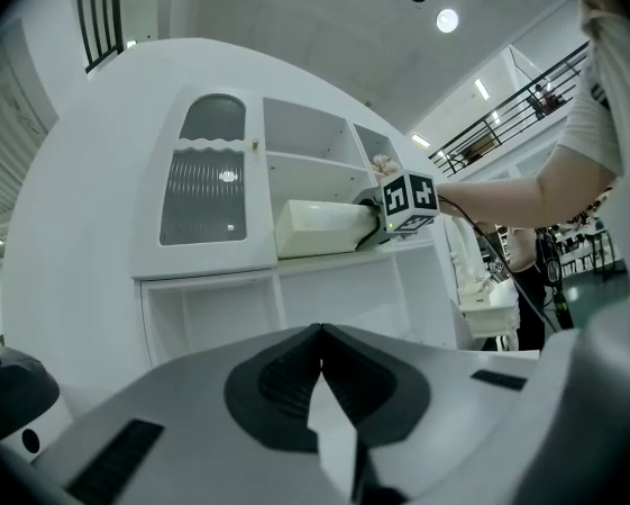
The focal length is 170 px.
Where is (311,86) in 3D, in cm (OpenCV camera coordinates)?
(-3.2, -138.5, 104.4)

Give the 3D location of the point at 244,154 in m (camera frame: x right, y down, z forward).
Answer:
(-0.185, -0.251, 0.379)

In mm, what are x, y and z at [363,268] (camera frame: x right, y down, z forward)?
(223, 75, 769)

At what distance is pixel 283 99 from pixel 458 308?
1.614 meters

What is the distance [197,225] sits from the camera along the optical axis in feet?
1.005

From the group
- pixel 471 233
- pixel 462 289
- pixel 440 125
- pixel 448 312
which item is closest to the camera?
pixel 448 312

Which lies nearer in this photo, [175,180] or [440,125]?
[175,180]

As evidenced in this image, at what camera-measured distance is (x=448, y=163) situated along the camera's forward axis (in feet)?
11.024

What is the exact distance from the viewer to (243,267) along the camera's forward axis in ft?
1.063

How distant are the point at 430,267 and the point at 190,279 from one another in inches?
34.09

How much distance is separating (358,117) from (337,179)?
42.06 inches

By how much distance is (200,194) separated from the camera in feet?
1.054

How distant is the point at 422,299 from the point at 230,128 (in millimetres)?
1019

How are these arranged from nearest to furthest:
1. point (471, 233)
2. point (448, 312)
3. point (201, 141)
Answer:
point (201, 141), point (448, 312), point (471, 233)

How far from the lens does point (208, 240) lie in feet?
1.017

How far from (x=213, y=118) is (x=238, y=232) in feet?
1.235

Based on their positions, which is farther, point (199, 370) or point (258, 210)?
point (258, 210)

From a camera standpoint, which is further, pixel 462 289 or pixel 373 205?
pixel 462 289

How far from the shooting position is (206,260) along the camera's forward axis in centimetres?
29.6

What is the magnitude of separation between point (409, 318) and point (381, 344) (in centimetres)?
90.3

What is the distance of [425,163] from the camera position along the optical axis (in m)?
1.520

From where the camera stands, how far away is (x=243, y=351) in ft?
0.246

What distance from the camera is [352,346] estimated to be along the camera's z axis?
0.080 metres
